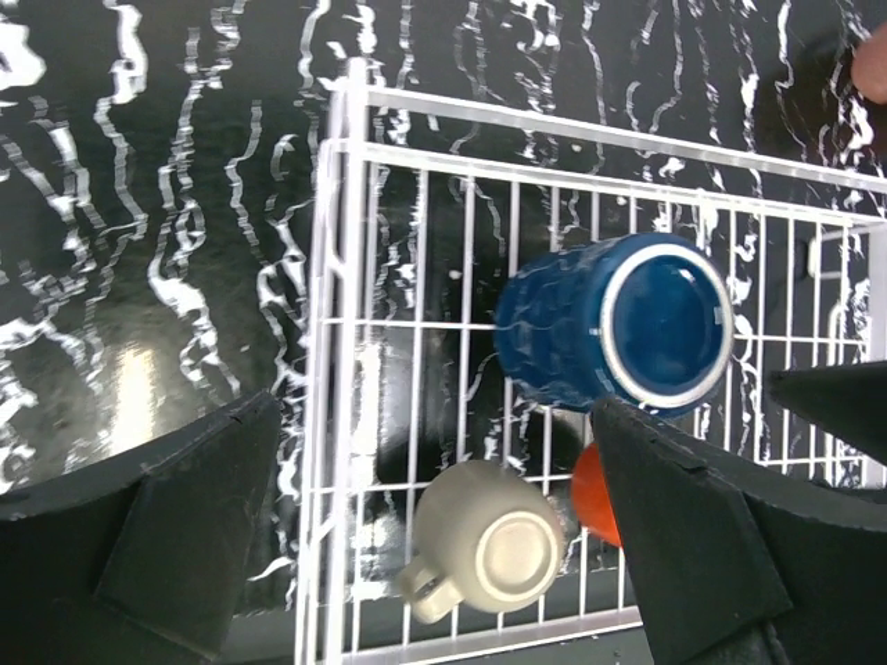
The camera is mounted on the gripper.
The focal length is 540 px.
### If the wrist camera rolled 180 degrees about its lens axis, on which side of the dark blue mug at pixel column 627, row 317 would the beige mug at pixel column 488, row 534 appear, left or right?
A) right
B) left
A

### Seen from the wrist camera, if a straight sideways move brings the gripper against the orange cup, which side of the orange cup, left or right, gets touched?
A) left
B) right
A

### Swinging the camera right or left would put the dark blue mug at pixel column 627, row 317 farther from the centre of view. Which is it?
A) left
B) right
A

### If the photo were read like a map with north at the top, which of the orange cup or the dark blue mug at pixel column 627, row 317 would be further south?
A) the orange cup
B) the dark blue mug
A

